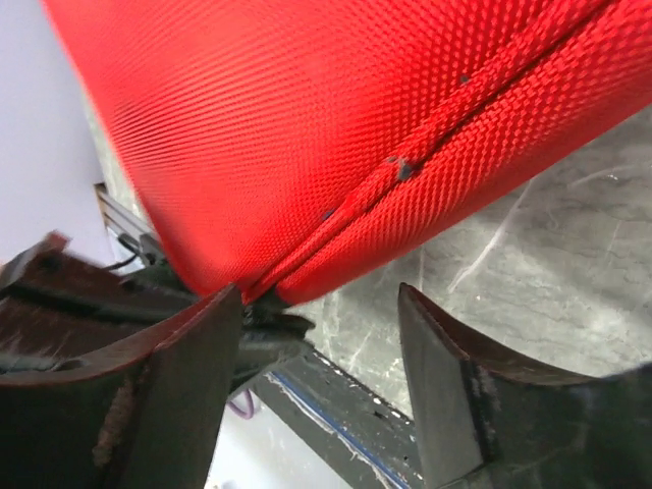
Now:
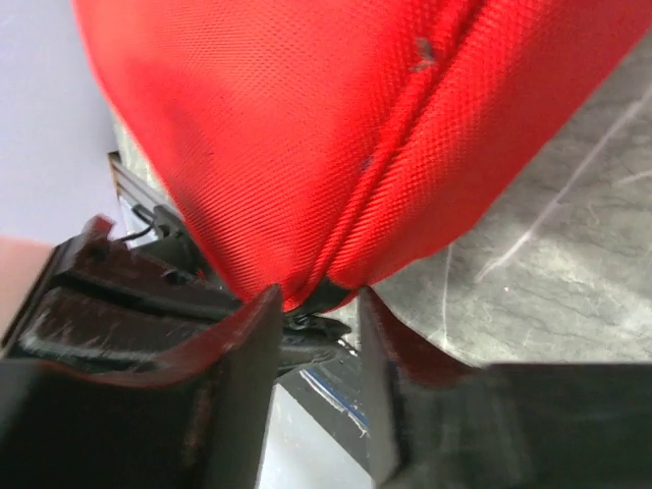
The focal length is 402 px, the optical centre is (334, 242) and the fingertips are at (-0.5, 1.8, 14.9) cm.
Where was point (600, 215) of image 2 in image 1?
[559, 218]
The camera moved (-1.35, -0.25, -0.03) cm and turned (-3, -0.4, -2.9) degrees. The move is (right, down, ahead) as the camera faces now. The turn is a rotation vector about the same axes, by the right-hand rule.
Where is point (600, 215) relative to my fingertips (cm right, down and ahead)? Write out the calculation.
Match in image 1: (559, 218)
Lens distortion: small
With the camera's turn undone = (559, 218) rotated by (3, 0.4, 2.9) degrees = (565, 208)
Parallax in x = 565 - 600 = -35 px
Pixels from centre = 565 - 334 = 231 px
Depth = (focal length * move right - pixels from centre * move ahead) / parallax = (402 * (-1.35) - 231 * (-0.03)) / (-35) = (-542.7 - (-6.93)) / (-35) = -535.77 / (-35) = 15.3 cm
Right of the camera: about 10.3 cm
Down from the camera: about -1.1 cm
Offset = (right, down, depth) - fingertips = (10.3, -1.1, 15.3) - (-0.5, 1.8, 14.9) = (10.8, -2.9, 0.4) cm
Between the fingers? no
